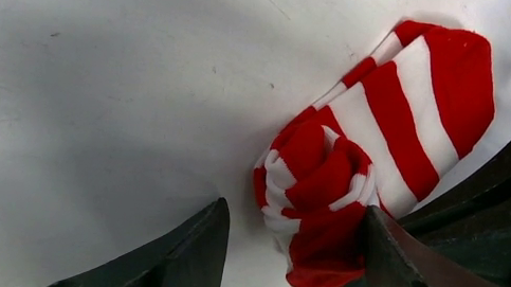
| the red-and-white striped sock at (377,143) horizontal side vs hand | Right |
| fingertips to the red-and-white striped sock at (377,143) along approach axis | 0.04 meters |
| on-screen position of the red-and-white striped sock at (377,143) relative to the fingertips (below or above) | Above |
